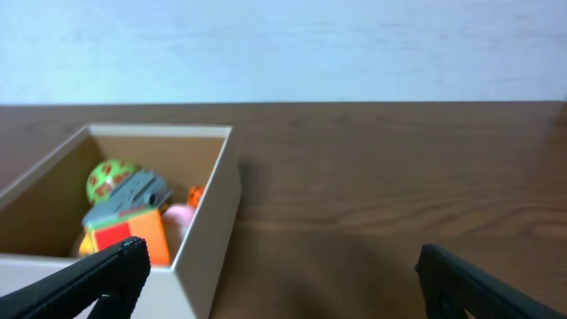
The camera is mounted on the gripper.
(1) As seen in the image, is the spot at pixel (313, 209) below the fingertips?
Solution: No
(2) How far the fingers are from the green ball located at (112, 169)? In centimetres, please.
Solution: 31.0 centimetres
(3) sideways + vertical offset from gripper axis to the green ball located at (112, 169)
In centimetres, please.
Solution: 19.8 centimetres left; 7.9 centimetres down
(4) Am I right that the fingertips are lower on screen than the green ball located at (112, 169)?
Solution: Yes
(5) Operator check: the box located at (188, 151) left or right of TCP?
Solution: Left
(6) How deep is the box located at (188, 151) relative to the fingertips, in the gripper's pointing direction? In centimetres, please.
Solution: 25.6 centimetres
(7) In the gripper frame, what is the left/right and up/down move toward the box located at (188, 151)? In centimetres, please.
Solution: 11.7 centimetres left; 7.0 centimetres down
